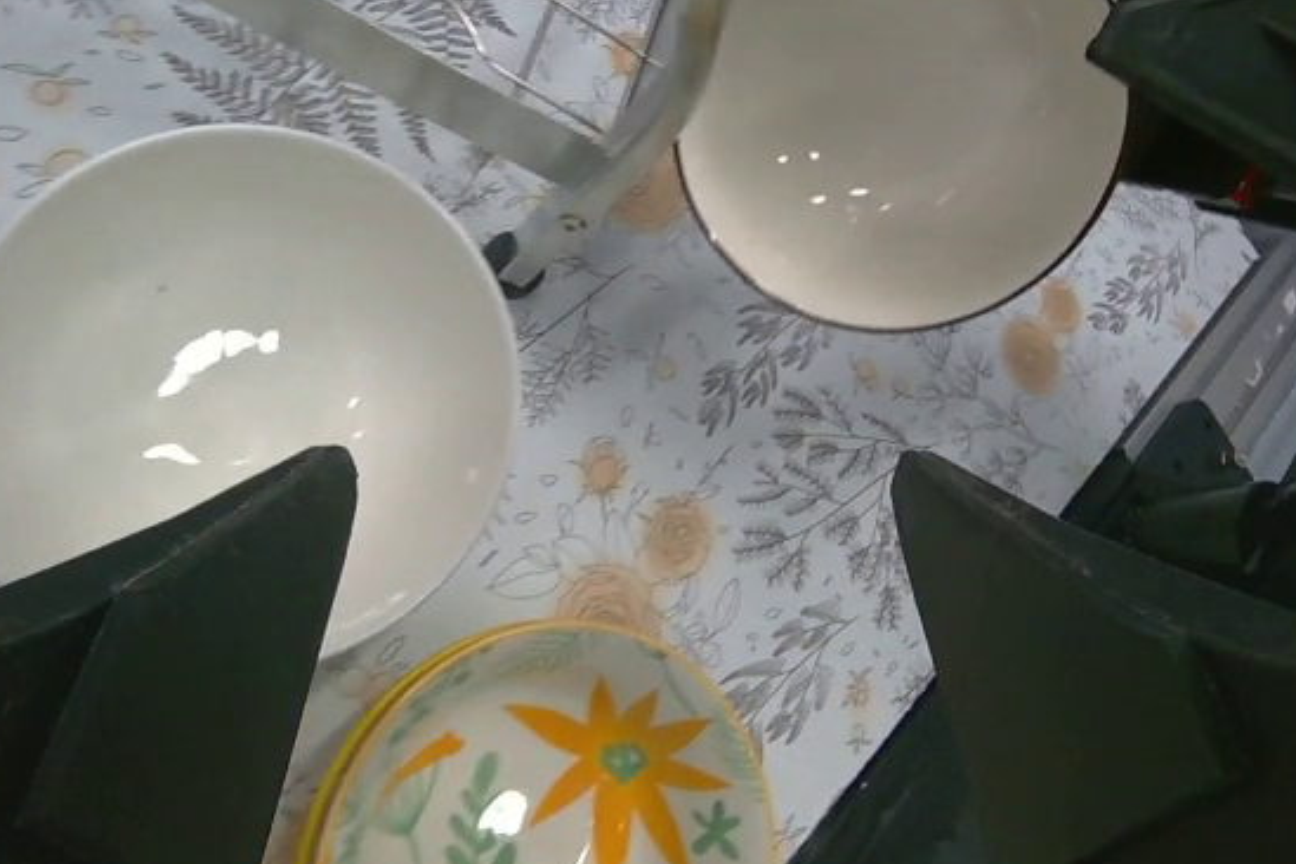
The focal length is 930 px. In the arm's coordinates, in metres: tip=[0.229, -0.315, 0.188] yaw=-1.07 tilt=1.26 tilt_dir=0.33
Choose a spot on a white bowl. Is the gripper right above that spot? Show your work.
White bowl: pixel (216, 303)
Spot straight below the gripper: (453, 541)
Offset right in the image: about -0.058 m
Offset up in the image: about 0.063 m
Image right, in the arm's axes = (cos(yaw), sin(yaw)) = (cos(-1.07), sin(-1.07)) = (0.480, -0.877)
Image up, in the arm's axes = (-sin(yaw), cos(yaw)) = (0.877, 0.480)
Move = offset right * image right + offset up * image up = -0.058 * (0.480, -0.877) + 0.063 * (0.877, 0.480) = (0.027, 0.081) m
Goal = tip + move = (0.229, -0.315) + (0.027, 0.081) = (0.256, -0.234) m
Distance to move = sqrt(0.027^2 + 0.081^2) = 0.085 m
Lined up (within 0.02 m)? 0.085 >= 0.02, so no
